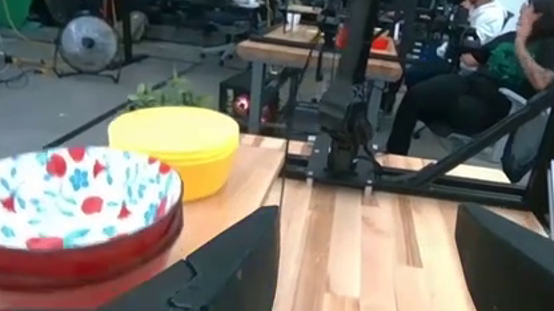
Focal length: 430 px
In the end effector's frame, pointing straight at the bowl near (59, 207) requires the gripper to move down.
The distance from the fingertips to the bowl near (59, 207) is 263 millimeters.
